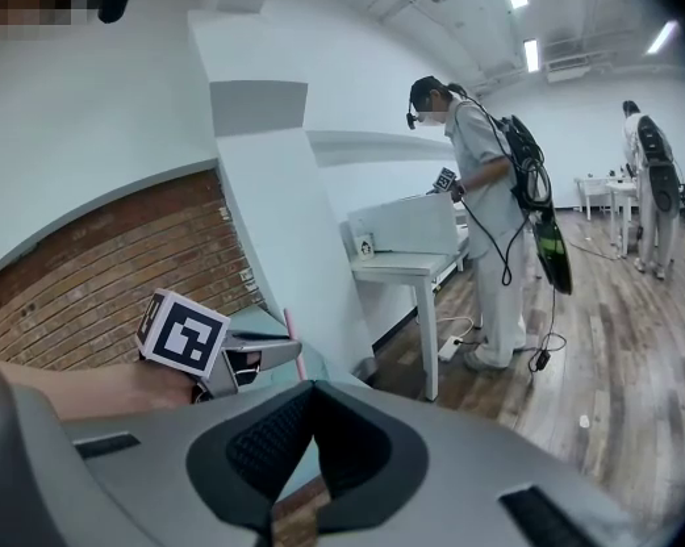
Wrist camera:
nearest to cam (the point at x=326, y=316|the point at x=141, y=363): The point at x=141, y=363
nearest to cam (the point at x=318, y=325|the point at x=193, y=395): The point at x=193, y=395
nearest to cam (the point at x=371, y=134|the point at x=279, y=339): The point at x=279, y=339
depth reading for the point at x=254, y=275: 84.9 cm
